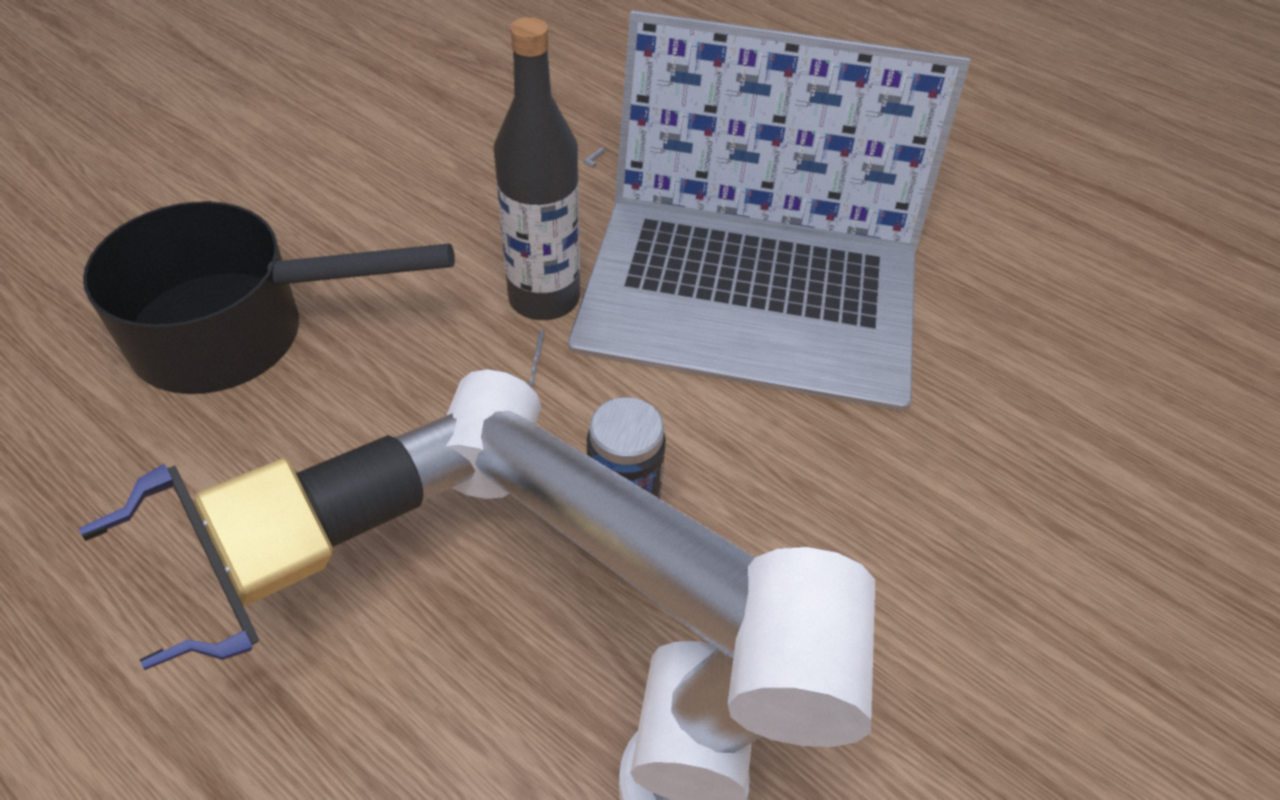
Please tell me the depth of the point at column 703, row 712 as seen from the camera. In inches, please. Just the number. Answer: 21
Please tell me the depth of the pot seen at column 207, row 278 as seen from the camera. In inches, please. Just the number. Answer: 39
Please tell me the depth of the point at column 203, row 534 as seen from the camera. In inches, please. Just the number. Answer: 25
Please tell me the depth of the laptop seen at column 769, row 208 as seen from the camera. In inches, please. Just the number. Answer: 41
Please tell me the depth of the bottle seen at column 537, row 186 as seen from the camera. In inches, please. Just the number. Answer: 33
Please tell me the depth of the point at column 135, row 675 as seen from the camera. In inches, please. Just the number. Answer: 28
